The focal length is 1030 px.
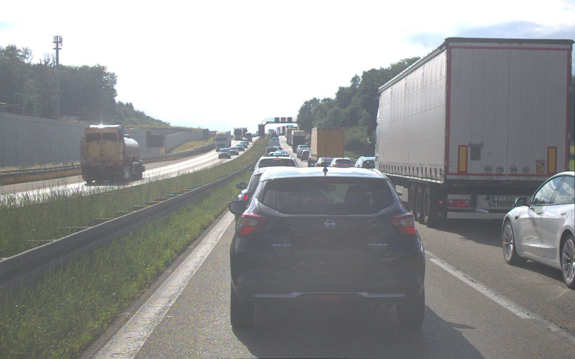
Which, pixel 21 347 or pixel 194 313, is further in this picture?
pixel 194 313

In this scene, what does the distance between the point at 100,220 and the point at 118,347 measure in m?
5.75

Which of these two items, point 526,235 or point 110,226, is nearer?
point 110,226

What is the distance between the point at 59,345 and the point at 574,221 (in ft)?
22.7

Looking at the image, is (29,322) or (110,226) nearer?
(29,322)

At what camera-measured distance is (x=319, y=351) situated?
8.27 metres

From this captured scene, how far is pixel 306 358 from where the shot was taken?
7964mm

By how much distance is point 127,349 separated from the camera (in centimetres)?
830

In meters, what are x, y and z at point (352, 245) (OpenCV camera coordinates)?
(0.57, 0.59, 8.72)

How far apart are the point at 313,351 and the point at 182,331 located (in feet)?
4.64

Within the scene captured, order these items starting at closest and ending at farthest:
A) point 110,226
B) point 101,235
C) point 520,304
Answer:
point 520,304 < point 101,235 < point 110,226

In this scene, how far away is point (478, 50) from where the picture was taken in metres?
20.7

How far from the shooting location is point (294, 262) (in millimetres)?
8721

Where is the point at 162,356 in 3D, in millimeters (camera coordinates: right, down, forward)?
(-964, 1407, 8039)

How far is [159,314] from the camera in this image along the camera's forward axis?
400 inches

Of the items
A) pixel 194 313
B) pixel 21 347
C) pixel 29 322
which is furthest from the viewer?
pixel 194 313

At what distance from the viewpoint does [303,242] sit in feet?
28.5

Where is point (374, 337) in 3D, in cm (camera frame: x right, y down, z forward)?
(77, 140, 891)

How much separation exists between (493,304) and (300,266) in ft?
10.7

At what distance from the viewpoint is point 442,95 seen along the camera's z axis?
21684 mm

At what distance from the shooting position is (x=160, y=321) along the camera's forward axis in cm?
970

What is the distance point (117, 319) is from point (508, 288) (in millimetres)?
5128

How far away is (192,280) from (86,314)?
154 inches
